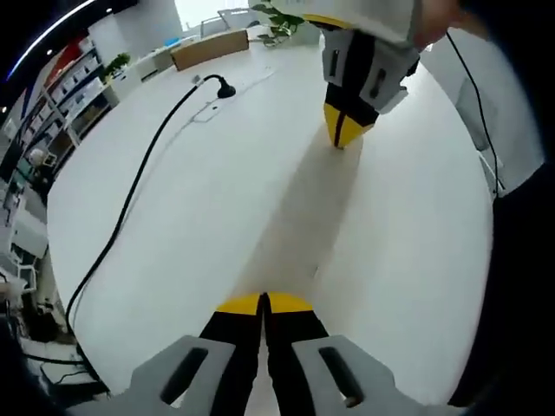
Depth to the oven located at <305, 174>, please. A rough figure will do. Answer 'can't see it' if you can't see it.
can't see it
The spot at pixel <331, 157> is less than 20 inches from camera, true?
Yes
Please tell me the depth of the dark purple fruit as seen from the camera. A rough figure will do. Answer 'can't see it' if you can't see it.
can't see it
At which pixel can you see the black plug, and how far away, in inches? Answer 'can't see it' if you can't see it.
<227, 88>, 11 inches
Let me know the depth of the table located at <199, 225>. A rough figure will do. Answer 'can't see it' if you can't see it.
7 inches
